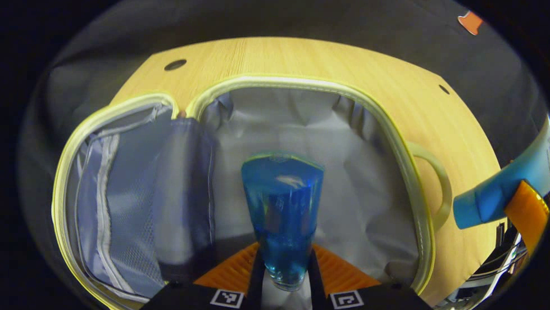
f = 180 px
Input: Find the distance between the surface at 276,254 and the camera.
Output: 9.3 cm from the camera.
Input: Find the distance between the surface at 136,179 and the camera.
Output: 15.3 cm from the camera.
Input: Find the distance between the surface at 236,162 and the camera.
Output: 21.0 cm from the camera.
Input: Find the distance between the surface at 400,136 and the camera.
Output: 15.7 cm from the camera.
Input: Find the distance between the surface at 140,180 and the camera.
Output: 15.3 cm from the camera.
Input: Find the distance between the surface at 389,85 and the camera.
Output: 34.7 cm from the camera.
